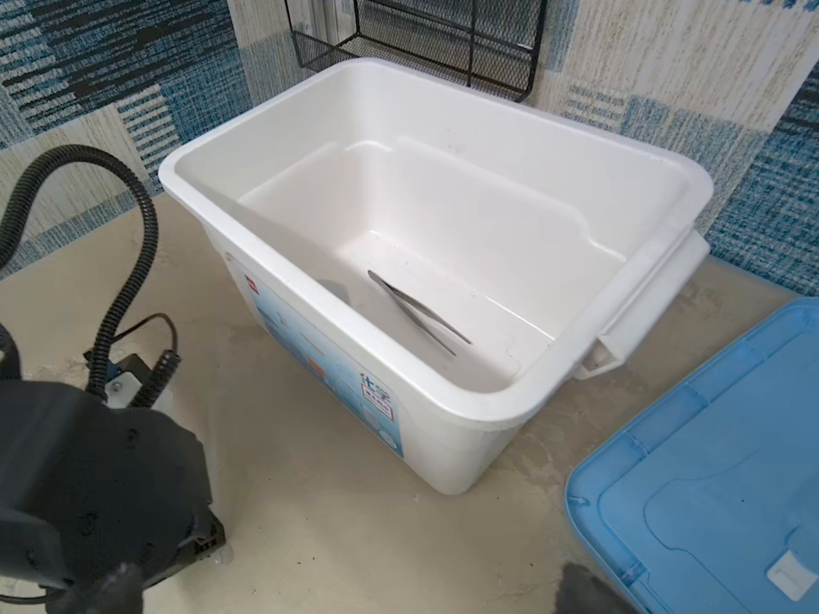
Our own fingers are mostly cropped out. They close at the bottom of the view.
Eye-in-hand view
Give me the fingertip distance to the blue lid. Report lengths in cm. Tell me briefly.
The blue lid lies roughly 36.6 cm from the fingertips.
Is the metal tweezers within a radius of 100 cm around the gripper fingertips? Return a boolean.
true
